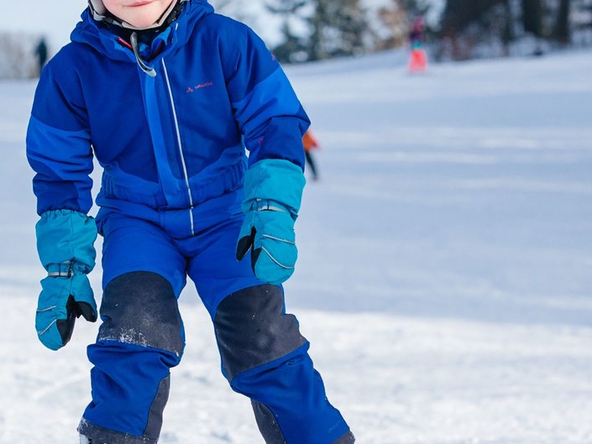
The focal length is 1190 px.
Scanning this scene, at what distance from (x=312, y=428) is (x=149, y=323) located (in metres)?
0.49

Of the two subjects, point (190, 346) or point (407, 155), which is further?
point (407, 155)

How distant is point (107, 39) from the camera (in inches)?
120

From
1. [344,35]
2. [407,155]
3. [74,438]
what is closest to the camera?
[74,438]

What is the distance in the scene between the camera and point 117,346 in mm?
2892

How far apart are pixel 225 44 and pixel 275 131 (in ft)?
0.89

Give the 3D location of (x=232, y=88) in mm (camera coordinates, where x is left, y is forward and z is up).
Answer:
(166, 3071, 343)

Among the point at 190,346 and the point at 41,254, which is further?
the point at 190,346

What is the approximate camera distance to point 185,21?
10.0 feet

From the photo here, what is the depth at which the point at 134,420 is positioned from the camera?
291cm

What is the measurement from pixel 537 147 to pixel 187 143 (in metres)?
15.3

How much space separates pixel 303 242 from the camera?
13006 millimetres

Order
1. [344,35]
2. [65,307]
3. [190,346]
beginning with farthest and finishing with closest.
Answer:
[344,35]
[190,346]
[65,307]

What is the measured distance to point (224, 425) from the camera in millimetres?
5618

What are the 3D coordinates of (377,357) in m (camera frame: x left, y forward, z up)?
(-0.53, 7.86, -0.89)

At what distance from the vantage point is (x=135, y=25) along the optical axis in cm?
304

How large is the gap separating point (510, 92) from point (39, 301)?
22194 mm

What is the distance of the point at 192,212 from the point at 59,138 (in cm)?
40

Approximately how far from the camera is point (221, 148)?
3.13 m

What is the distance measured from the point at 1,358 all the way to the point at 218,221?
4.70m

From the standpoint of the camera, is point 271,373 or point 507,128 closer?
point 271,373

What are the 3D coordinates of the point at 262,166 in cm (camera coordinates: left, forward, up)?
(8, 290, 13)

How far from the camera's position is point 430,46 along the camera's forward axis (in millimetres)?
44606
